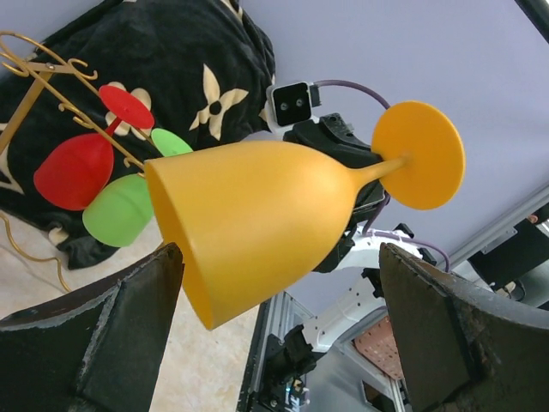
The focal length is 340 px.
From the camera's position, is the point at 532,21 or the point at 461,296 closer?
the point at 461,296

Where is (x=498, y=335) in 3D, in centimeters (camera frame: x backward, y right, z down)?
(-6.6, 4.4, 2.6)

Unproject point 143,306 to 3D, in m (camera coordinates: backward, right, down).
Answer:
(-0.107, -0.043, 0.032)

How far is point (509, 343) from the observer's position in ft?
0.206

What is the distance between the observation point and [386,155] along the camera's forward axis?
24.3 cm

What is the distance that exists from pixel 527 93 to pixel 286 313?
84.9 centimetres

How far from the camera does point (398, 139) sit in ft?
0.752

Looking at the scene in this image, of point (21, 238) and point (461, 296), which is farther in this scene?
point (21, 238)

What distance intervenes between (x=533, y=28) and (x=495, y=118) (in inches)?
7.81

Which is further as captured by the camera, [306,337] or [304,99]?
[306,337]

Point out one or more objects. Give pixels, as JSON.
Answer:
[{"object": "yellow wine glass", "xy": [258, 223]}, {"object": "green glass", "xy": [121, 210]}, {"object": "red glass", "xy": [73, 172]}]

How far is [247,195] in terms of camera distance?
14.0cm

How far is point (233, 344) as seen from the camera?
764 mm

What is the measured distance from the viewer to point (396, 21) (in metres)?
0.764

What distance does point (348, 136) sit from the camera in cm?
31.4

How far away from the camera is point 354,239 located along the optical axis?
48.0 cm

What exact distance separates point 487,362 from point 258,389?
0.743 meters

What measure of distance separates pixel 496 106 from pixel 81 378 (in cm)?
98.1
